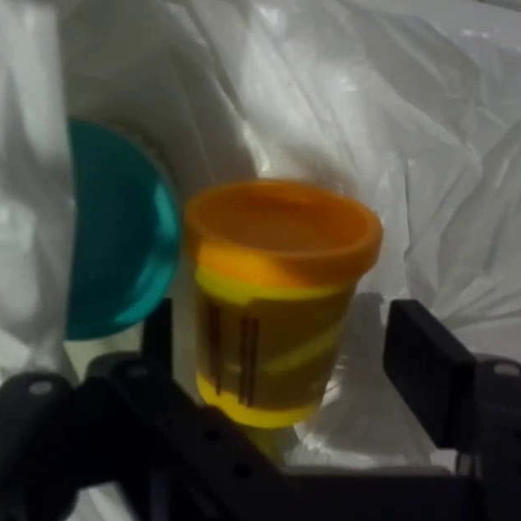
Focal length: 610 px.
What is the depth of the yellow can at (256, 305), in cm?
15.6
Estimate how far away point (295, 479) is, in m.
0.092
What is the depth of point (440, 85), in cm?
16.1
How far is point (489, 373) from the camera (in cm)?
12.2
